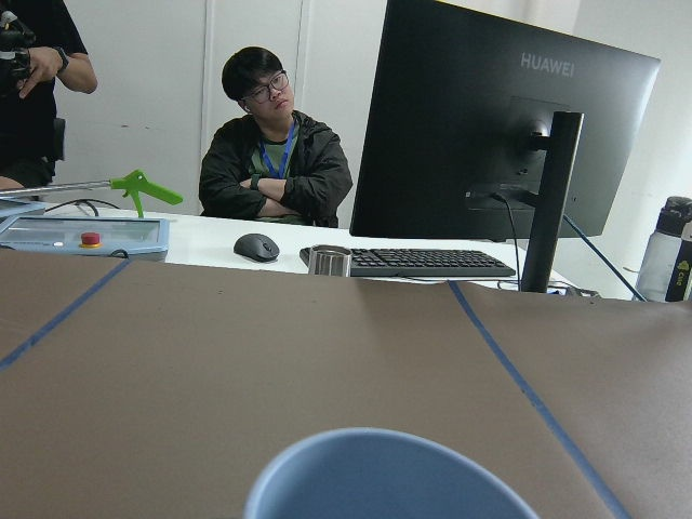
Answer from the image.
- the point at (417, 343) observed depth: 47.4 cm
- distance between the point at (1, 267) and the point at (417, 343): 45.1 cm
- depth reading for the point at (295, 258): 103.4 cm
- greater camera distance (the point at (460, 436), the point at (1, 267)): the point at (1, 267)
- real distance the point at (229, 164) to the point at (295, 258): 51.0 cm
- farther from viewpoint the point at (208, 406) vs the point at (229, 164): the point at (229, 164)
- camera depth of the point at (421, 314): 54.3 cm
